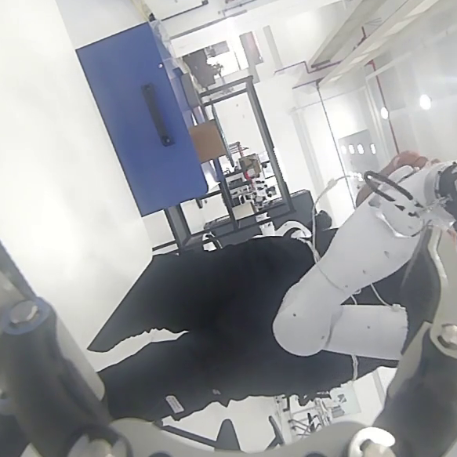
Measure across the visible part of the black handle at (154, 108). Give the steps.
True size ≈ 14.0 cm
Edge pixels: (146, 85), (168, 146)
Size in the image = √((168 − 146)² + (146 − 85)²) = 65 px
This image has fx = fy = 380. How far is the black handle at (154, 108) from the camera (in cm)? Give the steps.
Distance from the camera = focal length × true size ÷ size in the image = 380 × 14.0 ÷ 65 = 81.8 cm
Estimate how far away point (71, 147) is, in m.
0.588
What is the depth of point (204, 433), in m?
2.369
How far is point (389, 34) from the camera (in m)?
6.548
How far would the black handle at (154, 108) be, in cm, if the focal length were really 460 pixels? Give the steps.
Distance from the camera = focal length × true size ÷ size in the image = 460 × 14.0 ÷ 65 = 99.1 cm
